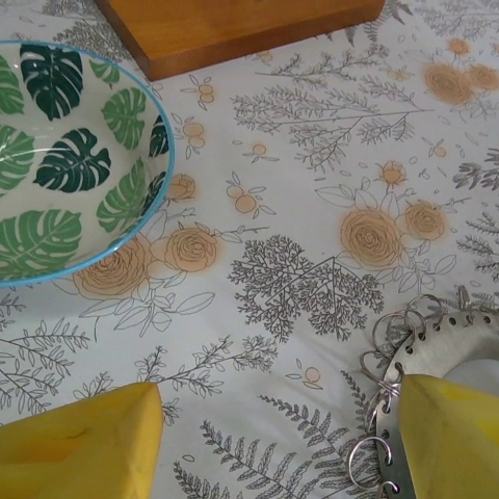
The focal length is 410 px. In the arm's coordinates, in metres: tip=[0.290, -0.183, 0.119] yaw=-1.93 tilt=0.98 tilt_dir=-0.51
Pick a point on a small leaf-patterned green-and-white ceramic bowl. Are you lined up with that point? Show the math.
Small leaf-patterned green-and-white ceramic bowl: pixel (55, 142)
Where the gripper would land if lowered vertically: (230, 436)
Offset right in the picture ~ -0.101 m
Offset up in the picture ~ 0.139 m
Picture right, in the arm's axes = (cos(yaw), sin(yaw)) = (cos(-1.93), sin(-1.93)) = (-0.352, -0.936)
Picture up, in the arm's axes = (-sin(yaw), cos(yaw)) = (0.936, -0.352)
Move = offset right * picture right + offset up * picture up = -0.101 * (-0.352, -0.936) + 0.139 * (0.936, -0.352) = (0.166, 0.046) m
New position = tip + move = (0.290, -0.183) + (0.166, 0.046) = (0.456, -0.137) m
Distance to move = sqrt(0.166**2 + 0.046**2) = 0.172 m
Lined up (within 0.02 m)? 0.172 >= 0.02, so no
